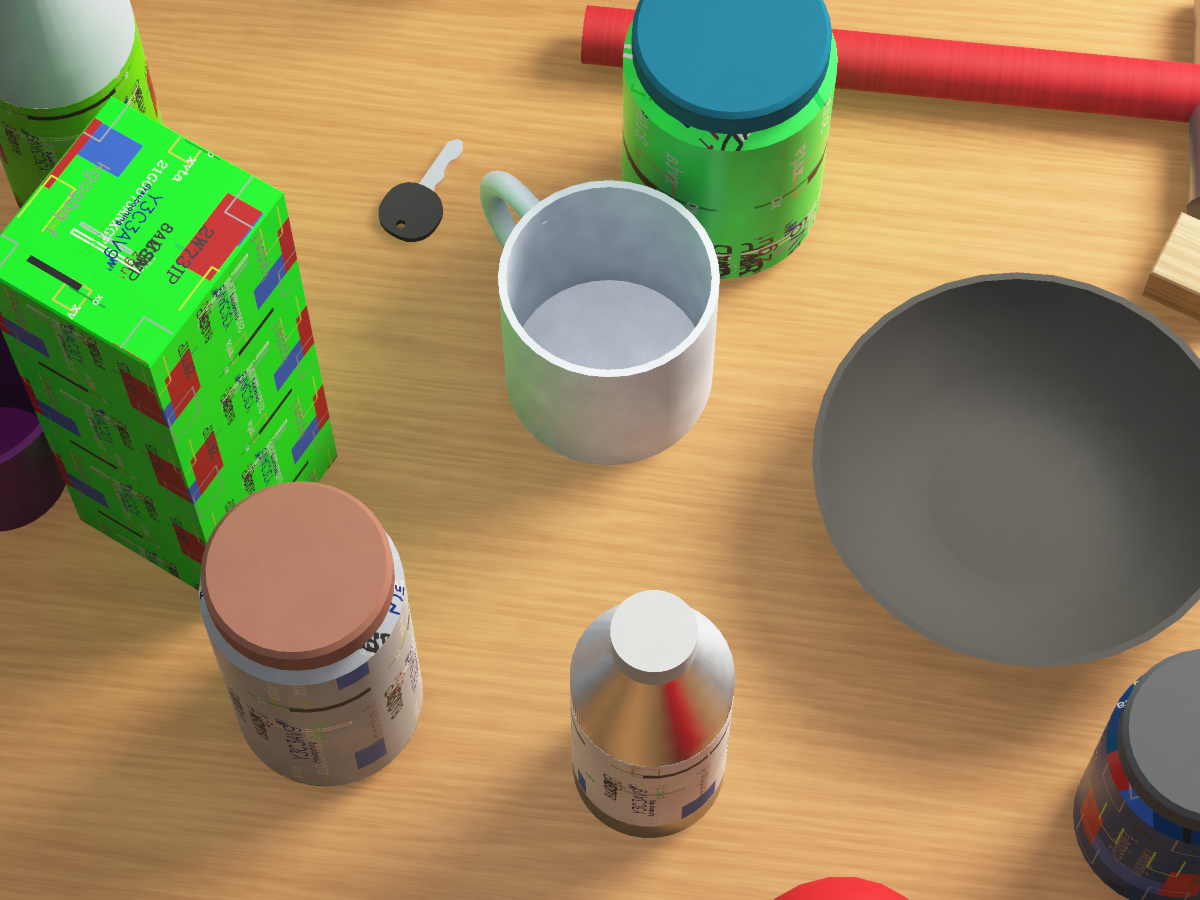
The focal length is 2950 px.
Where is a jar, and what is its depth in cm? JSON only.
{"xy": [312, 632], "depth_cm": 101.3}
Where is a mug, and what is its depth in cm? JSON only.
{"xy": [604, 312], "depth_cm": 121.6}
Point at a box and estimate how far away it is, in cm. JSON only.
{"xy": [162, 336], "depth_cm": 97.2}
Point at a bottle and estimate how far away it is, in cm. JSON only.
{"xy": [650, 715], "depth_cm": 102.5}
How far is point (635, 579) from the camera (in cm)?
117.2
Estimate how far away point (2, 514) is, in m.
1.16
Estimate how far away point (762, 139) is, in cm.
112.5
